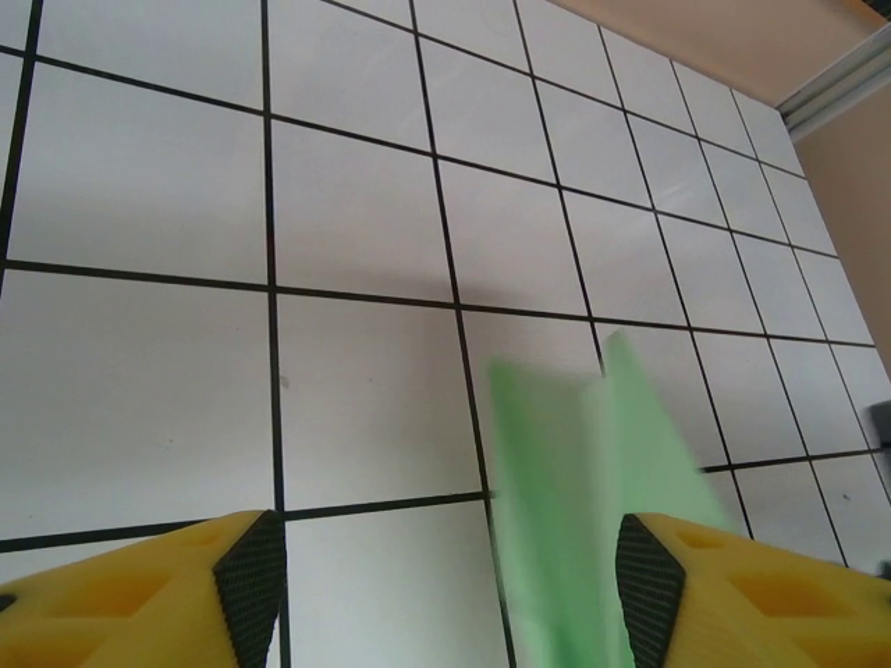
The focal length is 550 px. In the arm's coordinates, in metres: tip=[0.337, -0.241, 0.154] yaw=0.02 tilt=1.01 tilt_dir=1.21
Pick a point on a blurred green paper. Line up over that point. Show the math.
Blurred green paper: at (585, 515)
Spot straight below the gripper: (252, 570)
Gap right in the picture ≈ 0.169 m
Gap up in the picture ≈ 0.032 m
Picture right, in the arm's axes = (cos(yaw), sin(yaw)) = (cos(0.02), sin(0.02)) = (1.000, 0.020)
Picture up, in the arm's axes = (-sin(yaw), cos(yaw)) = (-0.020, 1.000)
Move = gap right * picture right + gap up * picture up = 0.169 * (1.000, 0.020) + 0.032 * (-0.020, 1.000) = (0.168, 0.035) m
New position = tip + move = (0.337, -0.241) + (0.168, 0.035) = (0.505, -0.206) m
Length of the move = sqrt(0.168^2 + 0.035^2) = 0.172 m
Lined up before the move (within 0.02 m)? 0.172 >= 0.02, so no
